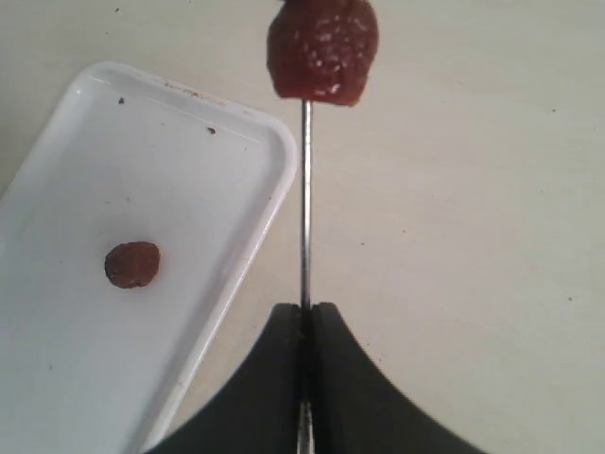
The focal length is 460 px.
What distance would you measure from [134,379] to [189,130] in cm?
14.5

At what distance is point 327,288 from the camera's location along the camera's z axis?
8.96 inches

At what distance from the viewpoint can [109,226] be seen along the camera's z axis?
286mm

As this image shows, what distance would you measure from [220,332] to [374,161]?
0.119 metres

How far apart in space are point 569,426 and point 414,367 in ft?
0.196

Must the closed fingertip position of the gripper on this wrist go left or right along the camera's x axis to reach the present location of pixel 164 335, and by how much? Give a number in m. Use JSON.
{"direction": "left", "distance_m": 0.075}

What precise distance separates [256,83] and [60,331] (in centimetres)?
18.7

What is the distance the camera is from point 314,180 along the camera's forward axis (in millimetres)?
248

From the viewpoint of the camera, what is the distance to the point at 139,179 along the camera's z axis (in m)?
0.289

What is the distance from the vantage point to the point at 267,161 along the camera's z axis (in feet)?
0.851

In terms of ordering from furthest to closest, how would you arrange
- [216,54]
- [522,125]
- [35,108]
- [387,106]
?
[35,108]
[216,54]
[387,106]
[522,125]

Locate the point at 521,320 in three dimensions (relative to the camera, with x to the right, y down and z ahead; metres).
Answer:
(0.091, 0.046, 0.194)

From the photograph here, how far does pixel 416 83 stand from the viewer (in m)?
0.243

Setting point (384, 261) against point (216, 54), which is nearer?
point (384, 261)

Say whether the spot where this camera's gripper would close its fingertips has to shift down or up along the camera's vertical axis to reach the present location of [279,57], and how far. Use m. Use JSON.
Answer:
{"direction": "up", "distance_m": 0.065}

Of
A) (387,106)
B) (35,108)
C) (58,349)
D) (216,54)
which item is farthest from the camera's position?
(35,108)

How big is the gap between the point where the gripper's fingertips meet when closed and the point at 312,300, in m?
0.110

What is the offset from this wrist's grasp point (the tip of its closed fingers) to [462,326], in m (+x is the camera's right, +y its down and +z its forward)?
(0.068, 0.017, 0.081)

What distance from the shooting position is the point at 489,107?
0.740ft

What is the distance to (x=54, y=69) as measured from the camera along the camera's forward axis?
13.92 inches

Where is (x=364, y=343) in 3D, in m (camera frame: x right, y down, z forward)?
(0.029, 0.062, 0.213)

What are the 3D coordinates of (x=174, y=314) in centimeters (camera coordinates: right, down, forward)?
(-6.8, 5.7, 25.2)

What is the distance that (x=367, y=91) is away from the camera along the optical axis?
0.827 feet

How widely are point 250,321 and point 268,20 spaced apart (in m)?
0.184

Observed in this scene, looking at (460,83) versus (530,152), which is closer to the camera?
(530,152)

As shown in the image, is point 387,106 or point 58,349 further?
point 58,349

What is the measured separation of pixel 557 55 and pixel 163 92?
0.222 metres
